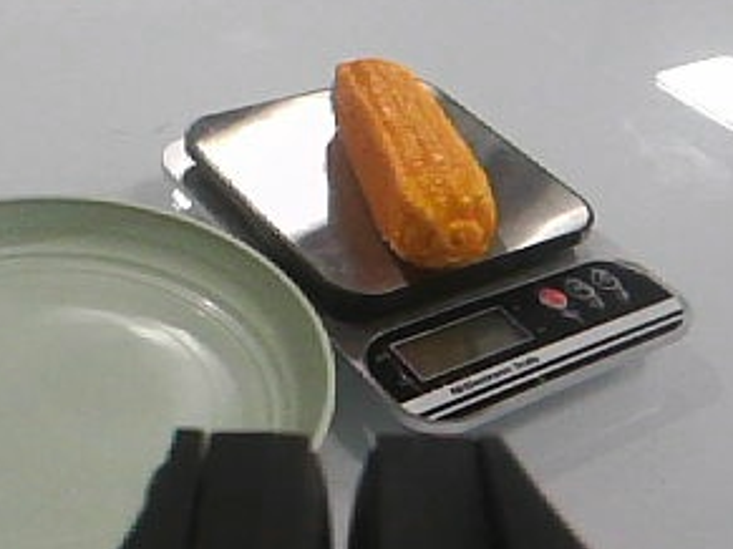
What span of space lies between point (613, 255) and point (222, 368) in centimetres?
17.7

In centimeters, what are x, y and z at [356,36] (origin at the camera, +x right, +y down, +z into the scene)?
(-0.6, -14.1, 72.4)

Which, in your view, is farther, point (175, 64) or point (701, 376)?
point (175, 64)

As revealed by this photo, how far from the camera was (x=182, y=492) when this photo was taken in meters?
0.10

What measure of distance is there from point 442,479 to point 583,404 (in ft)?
1.27

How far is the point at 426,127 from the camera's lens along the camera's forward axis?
0.49 meters

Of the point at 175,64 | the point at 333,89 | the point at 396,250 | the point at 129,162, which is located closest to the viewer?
the point at 396,250

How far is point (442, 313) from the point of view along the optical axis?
0.48 m

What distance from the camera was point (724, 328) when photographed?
53.6 cm

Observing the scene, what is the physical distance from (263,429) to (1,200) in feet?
0.48

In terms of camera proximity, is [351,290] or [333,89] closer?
[351,290]

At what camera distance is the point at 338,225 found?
0.49m

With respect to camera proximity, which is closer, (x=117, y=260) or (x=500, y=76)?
(x=117, y=260)

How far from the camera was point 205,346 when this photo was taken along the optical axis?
18.42 inches

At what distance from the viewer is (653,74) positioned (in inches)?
28.69

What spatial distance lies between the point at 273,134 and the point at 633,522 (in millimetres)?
224

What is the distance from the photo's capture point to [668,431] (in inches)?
18.83

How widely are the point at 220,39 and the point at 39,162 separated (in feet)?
0.55

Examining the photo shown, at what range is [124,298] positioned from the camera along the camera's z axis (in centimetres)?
48.5

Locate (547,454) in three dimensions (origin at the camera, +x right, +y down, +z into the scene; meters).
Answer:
(0.067, 0.066, 0.459)

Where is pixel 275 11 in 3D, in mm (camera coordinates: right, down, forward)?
(-54, -158, 735)

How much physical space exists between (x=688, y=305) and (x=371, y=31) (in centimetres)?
30.3

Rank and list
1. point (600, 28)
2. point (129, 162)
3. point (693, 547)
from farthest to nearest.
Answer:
point (600, 28), point (129, 162), point (693, 547)
